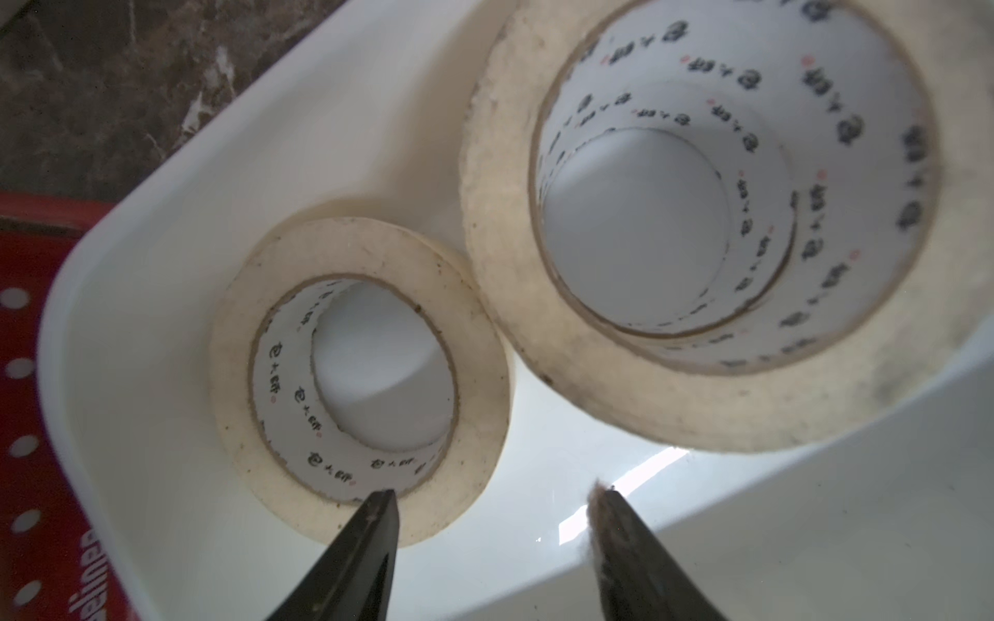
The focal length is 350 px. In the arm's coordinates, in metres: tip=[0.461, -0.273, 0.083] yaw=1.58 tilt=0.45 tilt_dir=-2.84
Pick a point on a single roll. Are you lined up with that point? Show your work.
Single roll: at (482, 387)
Where the gripper would land: (504, 460)
Error right in the image: about -0.007 m
Error up in the image: about 0.024 m
Image right, in the arm's axes = (cos(yaw), sin(yaw)) = (cos(1.58), sin(1.58)) = (-0.009, 1.000)
Image up, in the arm's axes = (-sin(yaw), cos(yaw)) = (-1.000, -0.009)
Move = error right * image right + error up * image up = -0.007 * (-0.009, 1.000) + 0.024 * (-1.000, -0.009) = (-0.024, -0.007) m
New position = tip + move = (0.461, -0.273) + (-0.024, -0.007) = (0.437, -0.280) m
Length of the move = sqrt((-0.024)^2 + (-0.007)^2) = 0.025 m
Lined up (within 0.02 m)? 0.025 >= 0.02, so no
